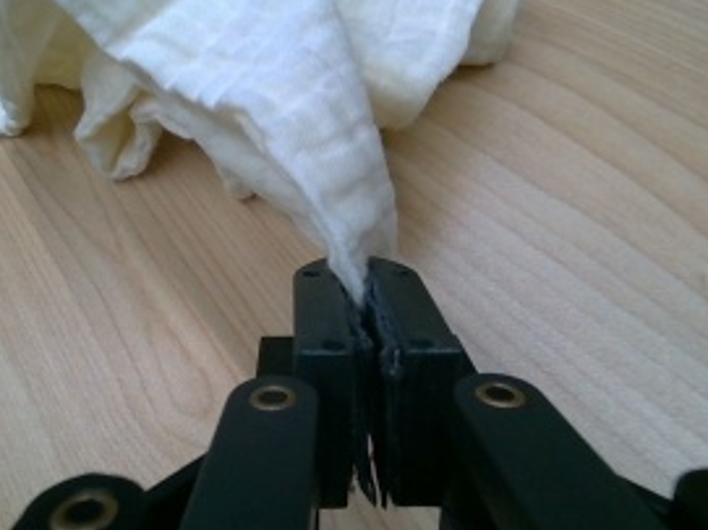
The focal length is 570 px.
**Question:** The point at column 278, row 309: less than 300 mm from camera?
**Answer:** yes

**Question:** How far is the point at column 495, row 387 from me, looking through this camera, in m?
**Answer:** 0.07 m

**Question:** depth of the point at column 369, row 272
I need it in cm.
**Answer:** 10 cm

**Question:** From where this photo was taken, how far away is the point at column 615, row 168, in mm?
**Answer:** 152 mm

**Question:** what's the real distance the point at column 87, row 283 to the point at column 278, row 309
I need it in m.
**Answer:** 0.06 m

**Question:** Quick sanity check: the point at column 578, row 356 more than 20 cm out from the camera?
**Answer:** no

